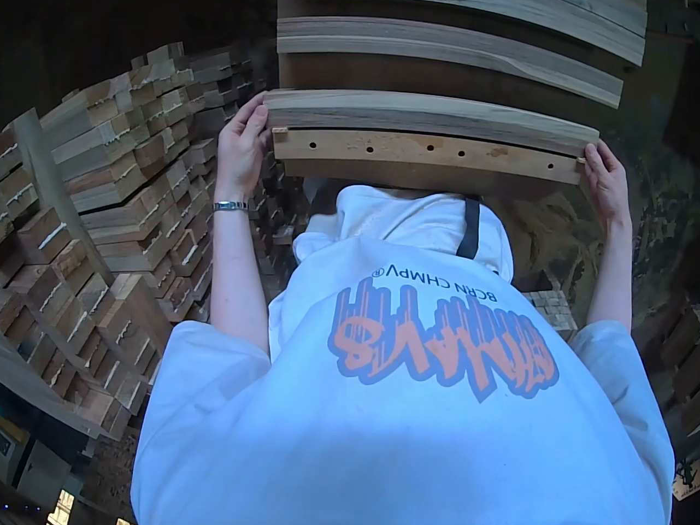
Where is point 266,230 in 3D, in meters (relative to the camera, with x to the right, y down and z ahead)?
(-0.176, -0.069, 0.693)

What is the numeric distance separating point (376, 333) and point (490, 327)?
9.3 centimetres

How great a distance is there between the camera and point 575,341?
14.21 inches

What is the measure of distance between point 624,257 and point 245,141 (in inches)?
21.53

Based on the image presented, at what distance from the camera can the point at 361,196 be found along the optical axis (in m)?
0.469

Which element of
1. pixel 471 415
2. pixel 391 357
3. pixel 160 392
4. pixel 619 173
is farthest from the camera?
pixel 619 173

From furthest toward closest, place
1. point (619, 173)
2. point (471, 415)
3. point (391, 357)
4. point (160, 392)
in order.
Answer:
point (619, 173) > point (160, 392) > point (391, 357) > point (471, 415)

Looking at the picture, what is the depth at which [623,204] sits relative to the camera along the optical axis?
0.361 m

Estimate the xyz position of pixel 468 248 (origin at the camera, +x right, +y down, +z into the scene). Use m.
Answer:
(0.143, -0.017, 0.387)

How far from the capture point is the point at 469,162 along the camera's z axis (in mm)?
422

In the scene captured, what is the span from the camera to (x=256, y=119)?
395 millimetres

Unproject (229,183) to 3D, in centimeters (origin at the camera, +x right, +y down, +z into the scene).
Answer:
(-15.5, -10.1, 40.5)

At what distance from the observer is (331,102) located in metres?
0.387

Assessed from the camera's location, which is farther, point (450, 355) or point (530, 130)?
point (530, 130)

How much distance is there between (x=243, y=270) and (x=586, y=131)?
50.8cm

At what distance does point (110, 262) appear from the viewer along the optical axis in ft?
1.248

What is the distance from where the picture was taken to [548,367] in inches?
8.58

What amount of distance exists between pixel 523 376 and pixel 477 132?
1.018 ft

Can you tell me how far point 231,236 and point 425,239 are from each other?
246 millimetres

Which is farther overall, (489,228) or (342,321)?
(489,228)

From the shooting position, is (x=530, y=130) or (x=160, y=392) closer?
(x=160, y=392)

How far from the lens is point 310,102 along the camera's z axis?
390mm

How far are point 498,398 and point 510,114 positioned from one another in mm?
351
